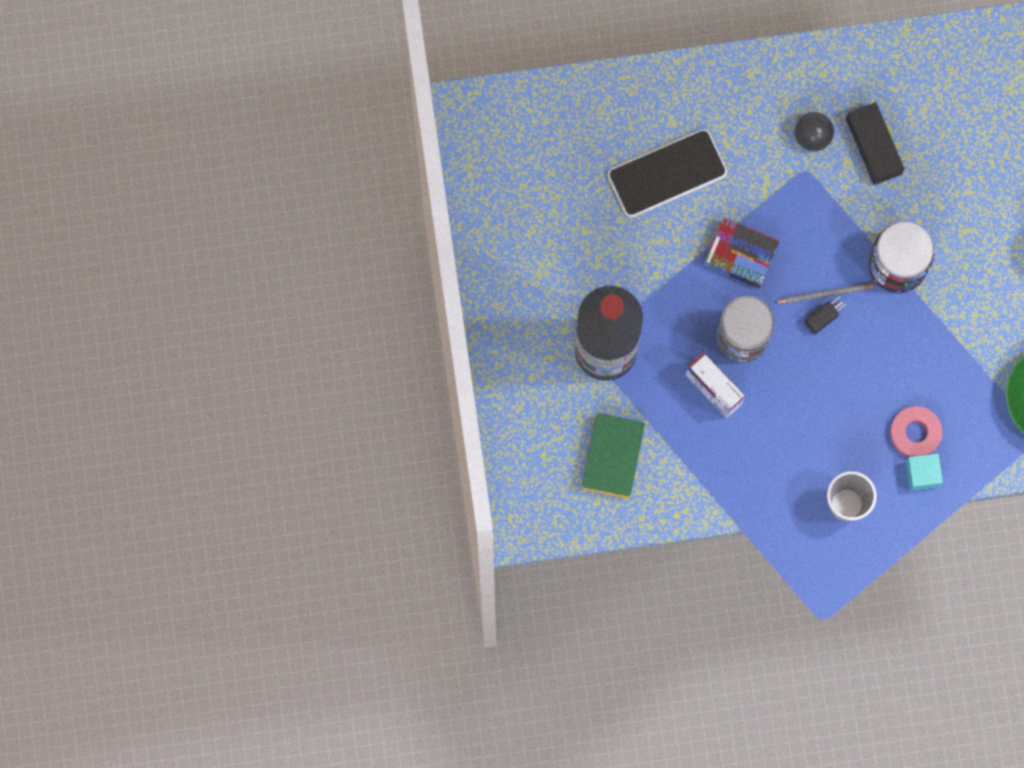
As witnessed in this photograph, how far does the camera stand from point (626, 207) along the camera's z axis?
526.5 cm

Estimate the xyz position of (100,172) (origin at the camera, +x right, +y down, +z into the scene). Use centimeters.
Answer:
(-68.6, -35.2, 621.5)

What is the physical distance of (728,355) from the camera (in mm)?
5212

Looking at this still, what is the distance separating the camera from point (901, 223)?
16.926ft

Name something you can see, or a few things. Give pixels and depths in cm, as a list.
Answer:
- charger [823,316]: 521.3 cm

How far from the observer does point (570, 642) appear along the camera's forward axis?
607.4cm

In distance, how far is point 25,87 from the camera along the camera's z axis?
20.477 ft

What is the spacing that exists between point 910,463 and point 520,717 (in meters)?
1.125

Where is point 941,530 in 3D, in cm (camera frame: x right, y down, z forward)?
(70.3, 24.0, 610.8)

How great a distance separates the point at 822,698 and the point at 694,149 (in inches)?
46.19

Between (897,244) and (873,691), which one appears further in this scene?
(873,691)

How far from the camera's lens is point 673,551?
6.101 metres

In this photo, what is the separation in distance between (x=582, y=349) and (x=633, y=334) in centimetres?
12.1

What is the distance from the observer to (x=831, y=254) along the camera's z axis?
17.254ft

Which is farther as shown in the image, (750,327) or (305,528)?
(305,528)

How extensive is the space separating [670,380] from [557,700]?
3.250 feet

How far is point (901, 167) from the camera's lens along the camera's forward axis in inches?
206.39

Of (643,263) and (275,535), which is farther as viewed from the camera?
(275,535)
